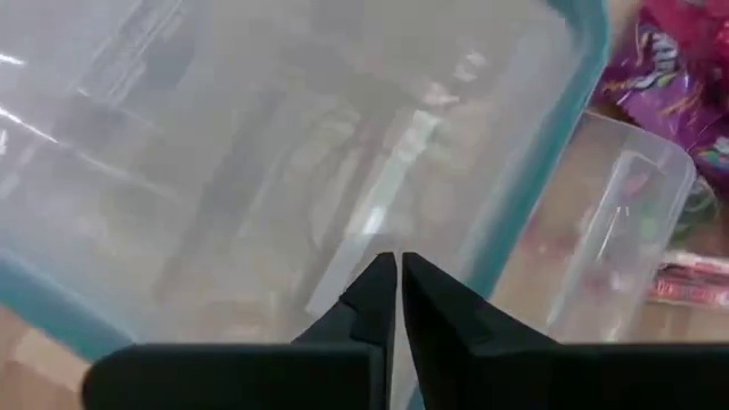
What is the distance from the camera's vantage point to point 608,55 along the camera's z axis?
19.4 centimetres

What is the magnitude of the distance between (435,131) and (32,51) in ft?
0.756

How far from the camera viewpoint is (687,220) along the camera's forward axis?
171 millimetres

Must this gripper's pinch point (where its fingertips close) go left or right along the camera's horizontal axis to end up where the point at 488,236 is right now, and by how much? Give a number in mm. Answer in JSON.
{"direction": "right", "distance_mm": 50}

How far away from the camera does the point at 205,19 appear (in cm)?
20.7

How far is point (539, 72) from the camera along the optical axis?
0.650ft

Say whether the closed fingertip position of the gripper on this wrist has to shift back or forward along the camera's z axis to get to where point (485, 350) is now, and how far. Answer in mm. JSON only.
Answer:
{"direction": "back", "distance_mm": 55}

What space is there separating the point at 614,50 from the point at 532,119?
5.7 centimetres

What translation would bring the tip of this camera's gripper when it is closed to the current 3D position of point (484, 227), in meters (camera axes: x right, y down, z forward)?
(0.049, -0.009, 0.076)

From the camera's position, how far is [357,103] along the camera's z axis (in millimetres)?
200

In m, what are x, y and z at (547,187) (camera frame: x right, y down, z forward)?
(0.091, -0.010, 0.185)

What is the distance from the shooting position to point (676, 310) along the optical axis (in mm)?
171

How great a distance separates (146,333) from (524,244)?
0.193 metres

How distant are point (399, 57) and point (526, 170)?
9.2 cm

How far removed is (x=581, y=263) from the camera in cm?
17.6

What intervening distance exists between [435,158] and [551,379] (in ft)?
0.537

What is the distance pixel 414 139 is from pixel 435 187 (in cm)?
2.8

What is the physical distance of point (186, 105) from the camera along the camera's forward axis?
20.2 cm

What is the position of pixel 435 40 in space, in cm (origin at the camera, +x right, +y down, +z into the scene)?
(3.8, -9.3, 20.5)

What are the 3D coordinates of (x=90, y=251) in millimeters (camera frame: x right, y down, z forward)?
(-145, 23, 191)

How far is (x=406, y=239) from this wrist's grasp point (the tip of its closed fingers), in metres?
0.079

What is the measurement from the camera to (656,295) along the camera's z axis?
0.172m
